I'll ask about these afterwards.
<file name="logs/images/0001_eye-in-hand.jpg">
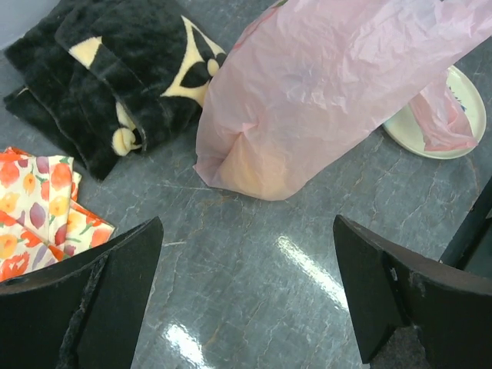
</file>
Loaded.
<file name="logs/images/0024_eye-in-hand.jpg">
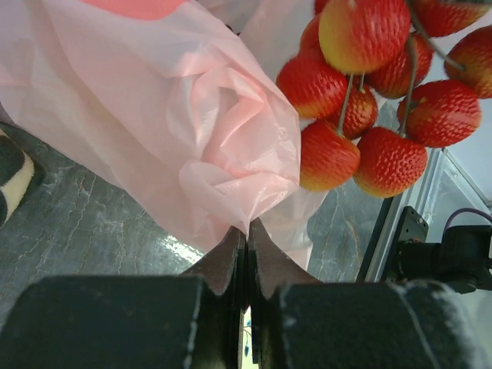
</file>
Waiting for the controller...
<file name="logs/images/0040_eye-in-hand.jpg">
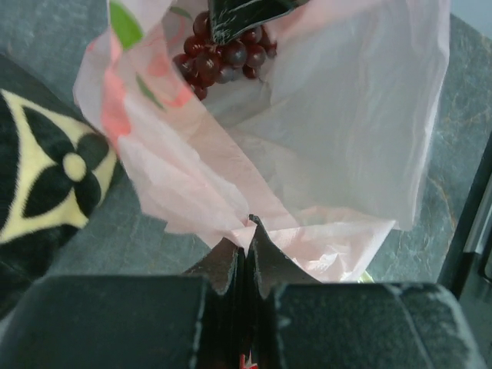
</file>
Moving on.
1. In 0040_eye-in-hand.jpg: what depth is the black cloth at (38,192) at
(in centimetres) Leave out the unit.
25.7
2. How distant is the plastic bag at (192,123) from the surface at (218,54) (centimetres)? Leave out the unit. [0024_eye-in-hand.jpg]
3.1
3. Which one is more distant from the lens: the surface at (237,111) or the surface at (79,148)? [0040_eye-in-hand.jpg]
surface at (237,111)
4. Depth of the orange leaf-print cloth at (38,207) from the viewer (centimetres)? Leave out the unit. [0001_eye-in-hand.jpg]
37.1
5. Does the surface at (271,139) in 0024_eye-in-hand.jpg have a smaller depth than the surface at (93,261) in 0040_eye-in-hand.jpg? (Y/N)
Y
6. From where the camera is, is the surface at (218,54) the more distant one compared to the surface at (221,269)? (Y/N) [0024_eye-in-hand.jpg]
Y
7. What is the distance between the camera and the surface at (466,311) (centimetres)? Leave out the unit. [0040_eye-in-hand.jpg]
39.0
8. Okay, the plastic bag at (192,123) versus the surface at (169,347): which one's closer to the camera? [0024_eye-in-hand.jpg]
surface at (169,347)
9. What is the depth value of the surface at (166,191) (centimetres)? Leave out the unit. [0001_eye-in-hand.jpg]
42.5
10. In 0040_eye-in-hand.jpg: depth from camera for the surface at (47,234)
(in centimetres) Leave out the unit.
26.4
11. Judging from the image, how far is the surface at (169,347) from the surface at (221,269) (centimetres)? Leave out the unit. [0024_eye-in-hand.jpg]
5.6
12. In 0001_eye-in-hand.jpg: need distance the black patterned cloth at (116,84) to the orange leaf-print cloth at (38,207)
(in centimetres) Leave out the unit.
18.2
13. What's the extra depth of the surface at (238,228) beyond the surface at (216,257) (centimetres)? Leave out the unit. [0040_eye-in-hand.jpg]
3.3
